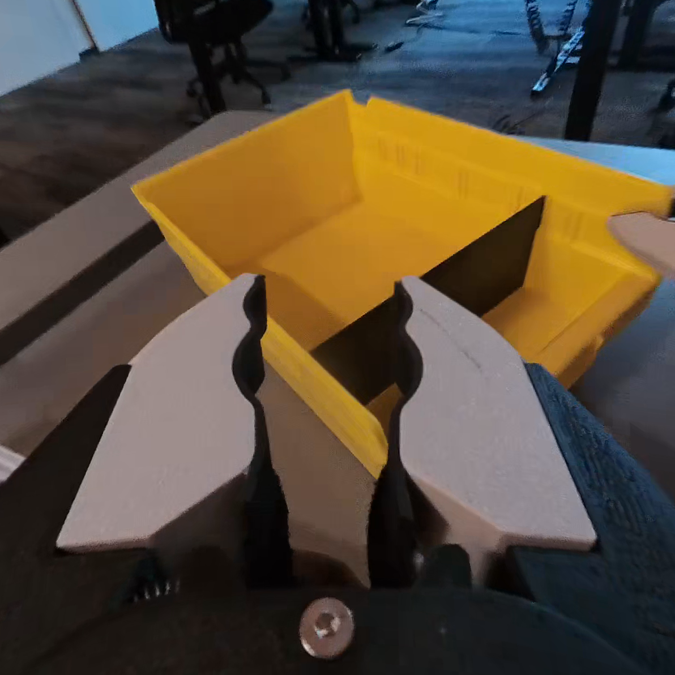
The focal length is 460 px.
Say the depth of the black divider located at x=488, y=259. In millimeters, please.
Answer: 291 mm
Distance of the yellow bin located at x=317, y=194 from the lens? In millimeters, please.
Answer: 431 mm
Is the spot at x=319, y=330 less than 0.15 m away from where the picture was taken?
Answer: no
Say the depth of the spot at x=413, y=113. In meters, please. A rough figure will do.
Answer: 0.35 m
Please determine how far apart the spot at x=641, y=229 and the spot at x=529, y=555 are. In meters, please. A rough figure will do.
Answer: 0.24 m
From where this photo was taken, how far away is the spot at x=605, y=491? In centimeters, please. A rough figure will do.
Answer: 7 cm
